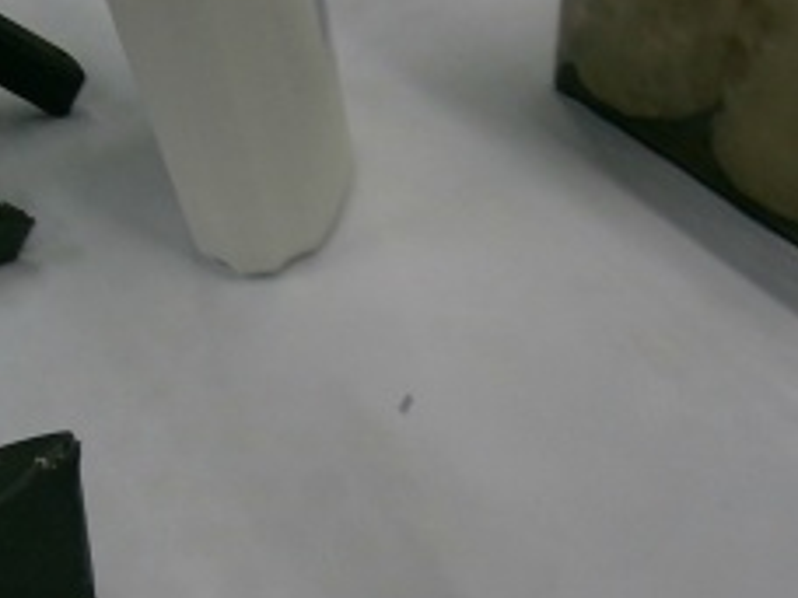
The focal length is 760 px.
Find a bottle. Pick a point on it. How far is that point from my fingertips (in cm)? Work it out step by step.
Where the fingertips would meet: pixel (450, 456), depth ≈ 11.2 cm
Bottle: pixel (236, 113), depth ≈ 20.7 cm
Forward = object depth − fingertip depth = 20.7 − 11.2 = 9.5 cm
Right of the fingertips ≈ -5.1 cm
Down from the fingertips ≈ -8.8 cm
Straight-line distance = √(forward² + right² + down²) = √(9.5² + (-5.1)² + (-8.8)²) = 13.9 cm
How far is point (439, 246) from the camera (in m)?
0.246
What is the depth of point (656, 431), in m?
0.202
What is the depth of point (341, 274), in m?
0.244
